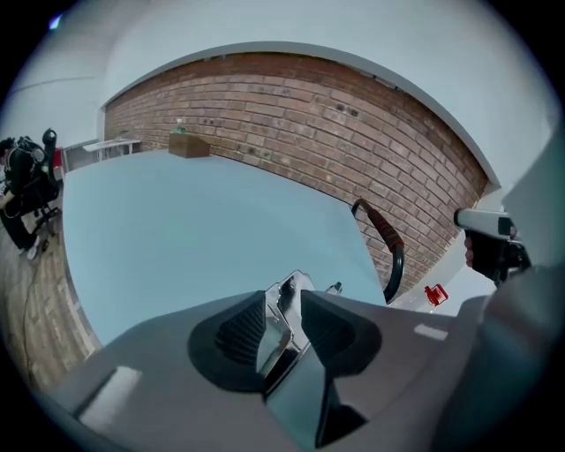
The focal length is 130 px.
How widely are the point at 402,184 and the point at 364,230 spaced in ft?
1.10

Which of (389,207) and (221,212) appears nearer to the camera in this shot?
(221,212)

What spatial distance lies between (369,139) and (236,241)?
732mm

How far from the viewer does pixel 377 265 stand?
0.79 metres

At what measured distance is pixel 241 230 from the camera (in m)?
0.24

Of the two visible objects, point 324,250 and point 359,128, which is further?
point 359,128

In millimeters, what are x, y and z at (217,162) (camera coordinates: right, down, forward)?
(-327, -318, 601)

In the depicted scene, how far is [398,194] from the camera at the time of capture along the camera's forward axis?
57.3 centimetres

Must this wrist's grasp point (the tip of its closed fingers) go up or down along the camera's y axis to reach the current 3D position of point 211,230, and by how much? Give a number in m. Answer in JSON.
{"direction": "up", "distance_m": 0.044}

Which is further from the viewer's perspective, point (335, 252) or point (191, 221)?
point (335, 252)

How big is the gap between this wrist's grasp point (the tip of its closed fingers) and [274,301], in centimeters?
2.3

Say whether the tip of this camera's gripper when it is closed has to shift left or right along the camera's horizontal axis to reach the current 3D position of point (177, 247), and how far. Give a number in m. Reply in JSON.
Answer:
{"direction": "left", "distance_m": 0.158}

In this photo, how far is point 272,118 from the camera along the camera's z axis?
0.59 m

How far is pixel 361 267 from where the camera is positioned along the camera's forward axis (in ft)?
0.83

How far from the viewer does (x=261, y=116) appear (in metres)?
0.59

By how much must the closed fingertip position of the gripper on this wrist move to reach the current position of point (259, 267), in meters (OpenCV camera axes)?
(-0.040, 0.007, 0.075)

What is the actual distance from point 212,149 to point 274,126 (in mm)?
441

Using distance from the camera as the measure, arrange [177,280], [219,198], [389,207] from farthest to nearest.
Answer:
[389,207] → [219,198] → [177,280]

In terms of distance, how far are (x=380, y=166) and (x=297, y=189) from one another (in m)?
0.45

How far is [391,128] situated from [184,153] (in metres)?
1.03

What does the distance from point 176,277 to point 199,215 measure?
13.8cm

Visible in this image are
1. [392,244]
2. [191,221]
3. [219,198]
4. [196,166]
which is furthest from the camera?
[196,166]

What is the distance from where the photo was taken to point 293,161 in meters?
0.67

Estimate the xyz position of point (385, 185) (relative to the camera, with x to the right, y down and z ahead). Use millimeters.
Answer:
(540, -208, 579)

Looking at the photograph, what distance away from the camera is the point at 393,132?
45.5 centimetres

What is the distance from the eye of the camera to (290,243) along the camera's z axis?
0.832 ft

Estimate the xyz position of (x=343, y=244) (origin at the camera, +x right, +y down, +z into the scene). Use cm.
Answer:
(15.2, 4.8, 30.9)
